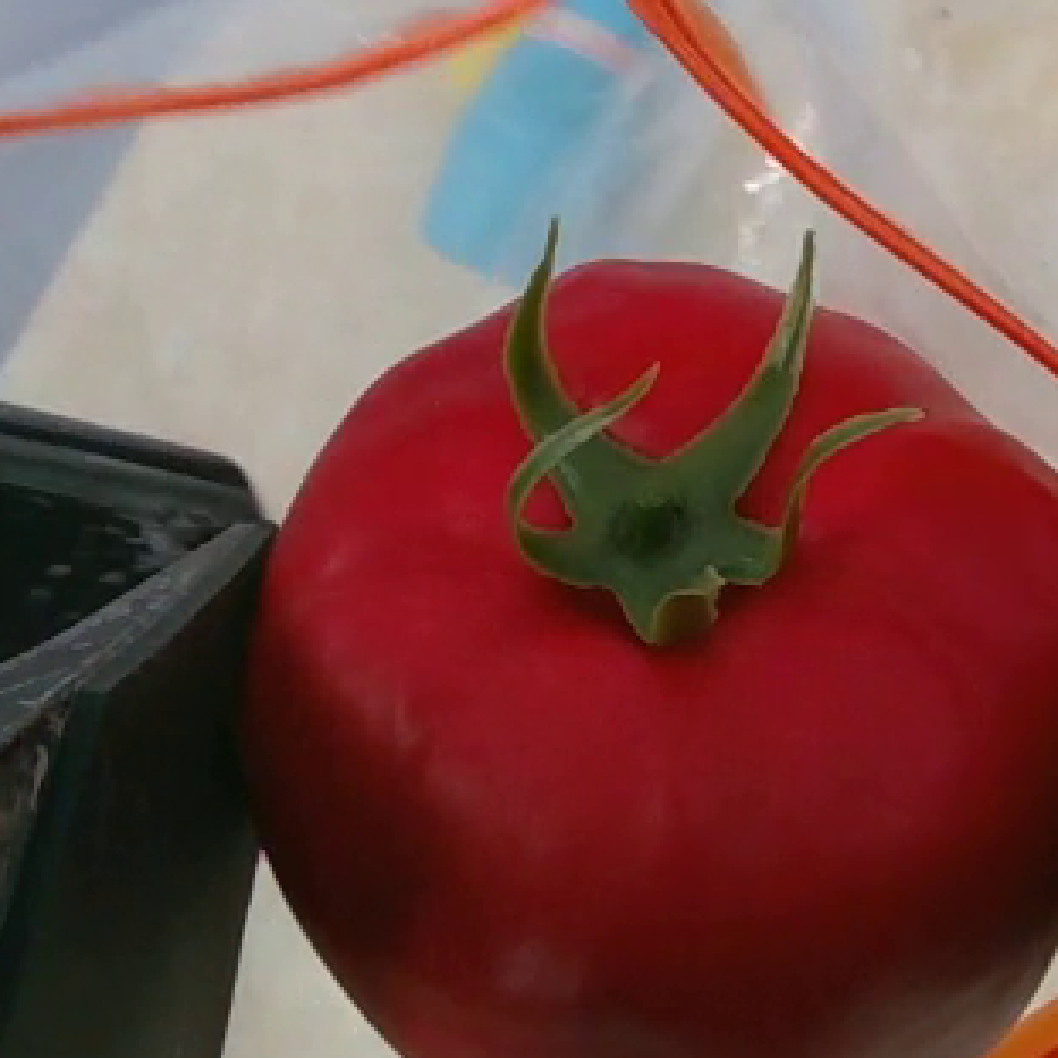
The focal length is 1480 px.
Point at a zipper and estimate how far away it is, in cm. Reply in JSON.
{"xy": [147, 93], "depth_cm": 56.6}
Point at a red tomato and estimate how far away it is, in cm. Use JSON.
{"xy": [675, 719], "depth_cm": 10.4}
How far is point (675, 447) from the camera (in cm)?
11.4
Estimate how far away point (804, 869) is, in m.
0.102
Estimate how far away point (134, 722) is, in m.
0.103
